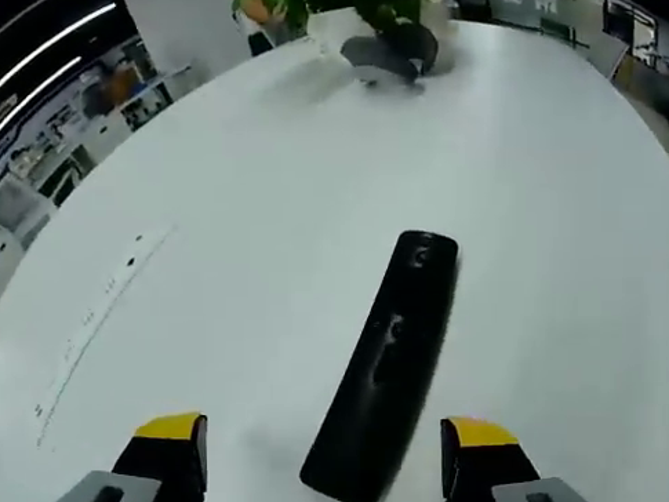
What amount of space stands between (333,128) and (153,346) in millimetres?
278

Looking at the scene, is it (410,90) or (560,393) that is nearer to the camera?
(560,393)

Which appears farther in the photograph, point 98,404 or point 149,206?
point 149,206

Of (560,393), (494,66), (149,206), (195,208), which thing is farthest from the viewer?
(494,66)

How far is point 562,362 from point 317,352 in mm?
142

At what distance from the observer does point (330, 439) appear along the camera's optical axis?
113 millimetres

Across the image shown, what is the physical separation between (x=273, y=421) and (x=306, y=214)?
15.1 centimetres

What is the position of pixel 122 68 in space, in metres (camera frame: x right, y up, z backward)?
(-1.804, 1.636, -1.641)

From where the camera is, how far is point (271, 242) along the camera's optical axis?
216 mm

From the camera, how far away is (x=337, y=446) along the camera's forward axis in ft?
0.36

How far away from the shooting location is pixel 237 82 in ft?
1.94

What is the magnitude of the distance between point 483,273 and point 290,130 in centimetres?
27.2

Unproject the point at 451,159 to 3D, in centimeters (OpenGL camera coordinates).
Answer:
(10.4, 8.3, -23.7)

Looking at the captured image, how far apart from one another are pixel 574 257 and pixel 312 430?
0.662 feet

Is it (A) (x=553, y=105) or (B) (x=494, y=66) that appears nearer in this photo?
(A) (x=553, y=105)

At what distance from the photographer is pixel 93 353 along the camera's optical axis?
183 mm

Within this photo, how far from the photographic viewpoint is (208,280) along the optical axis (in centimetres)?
20.5

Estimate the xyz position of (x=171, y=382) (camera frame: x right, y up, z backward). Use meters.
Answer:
(-0.107, -0.085, -0.156)

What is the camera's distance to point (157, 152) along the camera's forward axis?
42.4cm

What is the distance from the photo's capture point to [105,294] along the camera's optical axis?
8.89 inches

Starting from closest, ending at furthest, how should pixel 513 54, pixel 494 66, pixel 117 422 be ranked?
pixel 117 422 → pixel 494 66 → pixel 513 54

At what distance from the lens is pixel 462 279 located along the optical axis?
0.16 metres

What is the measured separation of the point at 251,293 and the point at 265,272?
1.8cm
